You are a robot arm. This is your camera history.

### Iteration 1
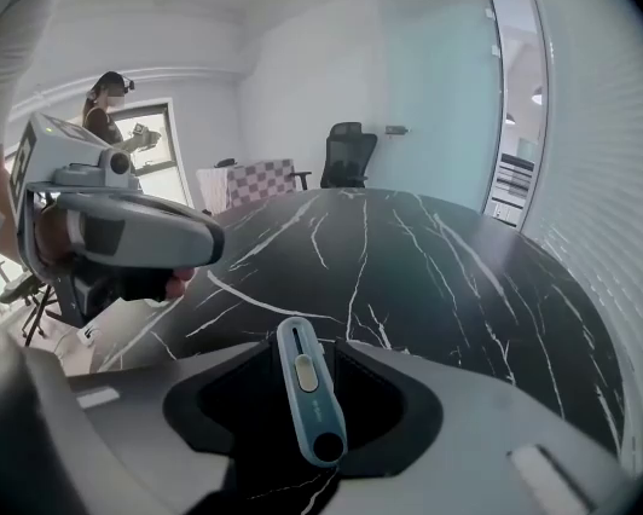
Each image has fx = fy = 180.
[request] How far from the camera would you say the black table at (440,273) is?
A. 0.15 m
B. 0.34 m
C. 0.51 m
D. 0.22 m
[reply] D

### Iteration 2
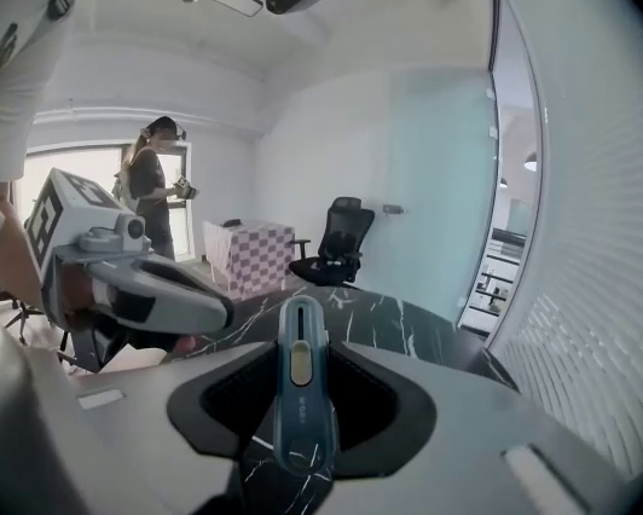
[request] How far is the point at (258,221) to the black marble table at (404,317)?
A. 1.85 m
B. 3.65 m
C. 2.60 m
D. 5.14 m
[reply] A
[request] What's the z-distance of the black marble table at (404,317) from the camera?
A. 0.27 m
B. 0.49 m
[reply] B
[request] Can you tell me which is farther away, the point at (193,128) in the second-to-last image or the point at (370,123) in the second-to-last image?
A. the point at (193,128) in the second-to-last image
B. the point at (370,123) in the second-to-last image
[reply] A
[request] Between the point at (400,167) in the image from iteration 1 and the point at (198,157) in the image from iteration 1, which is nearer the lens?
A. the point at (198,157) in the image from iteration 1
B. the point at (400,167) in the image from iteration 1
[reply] B
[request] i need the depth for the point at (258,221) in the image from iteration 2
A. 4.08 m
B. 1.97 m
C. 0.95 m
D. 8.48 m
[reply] B
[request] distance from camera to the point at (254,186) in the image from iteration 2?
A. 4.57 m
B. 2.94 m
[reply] B
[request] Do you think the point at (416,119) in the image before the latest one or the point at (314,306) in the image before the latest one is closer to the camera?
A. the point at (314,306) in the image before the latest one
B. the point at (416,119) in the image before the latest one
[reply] A
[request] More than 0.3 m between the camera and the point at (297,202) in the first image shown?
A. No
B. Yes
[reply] B
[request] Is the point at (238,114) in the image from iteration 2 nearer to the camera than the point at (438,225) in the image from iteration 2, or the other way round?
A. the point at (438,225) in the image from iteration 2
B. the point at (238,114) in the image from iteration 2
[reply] A
